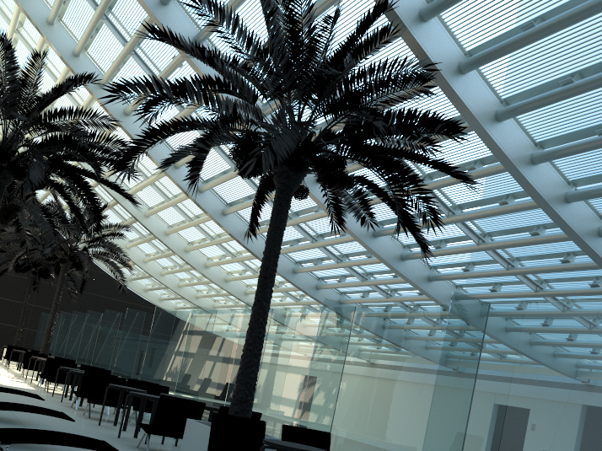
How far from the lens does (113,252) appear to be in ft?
89.3

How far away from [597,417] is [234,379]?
738cm

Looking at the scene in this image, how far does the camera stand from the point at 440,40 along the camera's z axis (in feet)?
37.4

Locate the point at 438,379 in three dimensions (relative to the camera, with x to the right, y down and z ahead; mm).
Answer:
(1413, 1569, 7348)

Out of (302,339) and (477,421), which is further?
(302,339)

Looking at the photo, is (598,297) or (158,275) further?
(158,275)

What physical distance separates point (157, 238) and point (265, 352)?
1616 centimetres

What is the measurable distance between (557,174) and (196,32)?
26.8ft

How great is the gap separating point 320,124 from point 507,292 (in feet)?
18.8

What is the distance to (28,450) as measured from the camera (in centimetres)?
860

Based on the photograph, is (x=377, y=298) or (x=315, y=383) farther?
(x=377, y=298)

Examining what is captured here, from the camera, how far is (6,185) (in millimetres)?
14444

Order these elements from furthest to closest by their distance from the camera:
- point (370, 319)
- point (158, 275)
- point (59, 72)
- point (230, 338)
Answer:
point (158, 275)
point (59, 72)
point (230, 338)
point (370, 319)

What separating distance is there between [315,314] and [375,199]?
5.45 meters

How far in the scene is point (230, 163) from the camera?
64.6ft

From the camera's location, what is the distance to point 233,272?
28775 mm

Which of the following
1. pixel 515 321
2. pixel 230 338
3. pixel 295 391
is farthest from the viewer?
pixel 230 338

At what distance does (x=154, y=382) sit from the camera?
17.4m

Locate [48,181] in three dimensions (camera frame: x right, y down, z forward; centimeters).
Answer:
(-502, -82, 1538)

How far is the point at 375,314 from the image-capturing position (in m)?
9.74

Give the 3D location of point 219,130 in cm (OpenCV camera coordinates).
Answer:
(-102, -118, 975)

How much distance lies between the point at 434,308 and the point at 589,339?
2.44 meters

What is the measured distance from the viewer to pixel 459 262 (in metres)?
17.4
